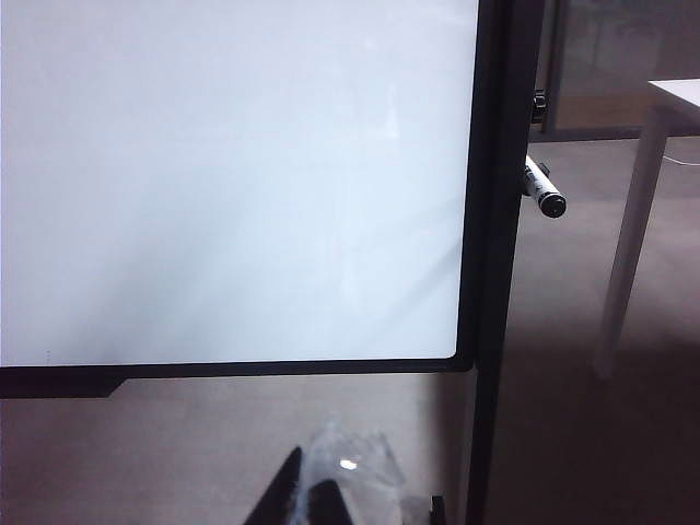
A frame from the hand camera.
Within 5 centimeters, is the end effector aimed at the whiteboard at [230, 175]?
no

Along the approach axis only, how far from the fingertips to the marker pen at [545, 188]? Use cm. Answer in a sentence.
Along the gripper's pointing direction, the marker pen at [545, 188] lies ahead of the fingertips by 27 centimeters.

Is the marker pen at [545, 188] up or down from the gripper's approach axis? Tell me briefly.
Move the gripper down.

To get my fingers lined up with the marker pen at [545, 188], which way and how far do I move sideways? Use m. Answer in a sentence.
The side offset from the fingertips to the marker pen at [545, 188] works out to 0.14 meters to the right.

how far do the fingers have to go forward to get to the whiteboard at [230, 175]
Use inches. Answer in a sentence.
In the pointing direction, the distance still to close between the jaws and the whiteboard at [230, 175] is 11 inches.

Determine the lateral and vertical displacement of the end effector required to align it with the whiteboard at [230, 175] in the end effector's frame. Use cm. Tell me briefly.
Move 9 centimeters to the left and 6 centimeters down.

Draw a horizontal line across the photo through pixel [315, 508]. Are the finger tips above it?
Yes.

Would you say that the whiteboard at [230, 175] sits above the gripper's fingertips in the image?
Yes.

